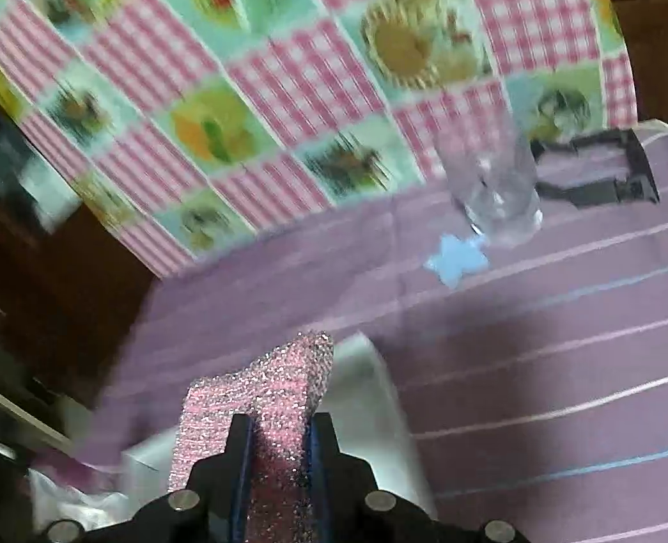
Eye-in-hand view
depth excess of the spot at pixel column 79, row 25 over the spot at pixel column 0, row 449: 0.080 m
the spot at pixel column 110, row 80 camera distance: 0.366 m
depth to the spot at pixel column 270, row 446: 0.107 m
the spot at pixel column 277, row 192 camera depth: 0.505 m
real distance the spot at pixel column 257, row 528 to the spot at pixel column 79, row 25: 0.475 m
